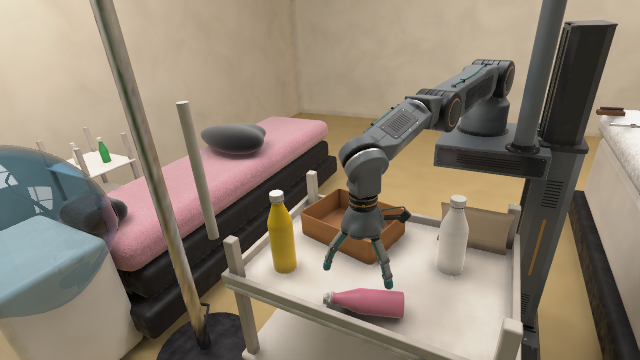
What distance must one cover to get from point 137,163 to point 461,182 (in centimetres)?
285.6

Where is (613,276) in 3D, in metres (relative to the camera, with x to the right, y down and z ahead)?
(1.339, 0.440, 1.541)

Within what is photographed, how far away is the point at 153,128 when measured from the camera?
3100mm

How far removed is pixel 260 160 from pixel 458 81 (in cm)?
152.0

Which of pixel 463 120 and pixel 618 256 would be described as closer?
pixel 463 120

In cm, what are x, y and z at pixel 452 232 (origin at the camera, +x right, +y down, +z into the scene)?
(31.6, 12.5, 80.4)

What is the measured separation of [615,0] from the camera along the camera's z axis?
3.186 m

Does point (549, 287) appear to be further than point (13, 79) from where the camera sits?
No

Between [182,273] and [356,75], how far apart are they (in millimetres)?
3947

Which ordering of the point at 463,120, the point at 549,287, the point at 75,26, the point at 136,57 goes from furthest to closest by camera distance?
the point at 136,57 > the point at 75,26 > the point at 549,287 > the point at 463,120

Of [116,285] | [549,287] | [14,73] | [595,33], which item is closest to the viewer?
[595,33]

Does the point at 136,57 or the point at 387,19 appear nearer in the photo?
the point at 136,57

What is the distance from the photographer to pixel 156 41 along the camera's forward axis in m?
2.991

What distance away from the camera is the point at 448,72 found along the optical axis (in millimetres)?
4107

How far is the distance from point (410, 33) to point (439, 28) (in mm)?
339

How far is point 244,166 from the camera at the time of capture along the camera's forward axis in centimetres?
209.7

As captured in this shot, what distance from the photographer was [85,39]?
248.9 centimetres

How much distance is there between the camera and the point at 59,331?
1278 mm

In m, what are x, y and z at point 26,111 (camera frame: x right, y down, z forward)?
(-1.952, -0.456, 2.246)

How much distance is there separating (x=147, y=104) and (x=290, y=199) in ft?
5.456

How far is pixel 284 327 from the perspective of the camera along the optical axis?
108.5 centimetres

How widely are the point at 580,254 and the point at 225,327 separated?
1.911 m

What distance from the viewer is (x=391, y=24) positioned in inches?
164.53
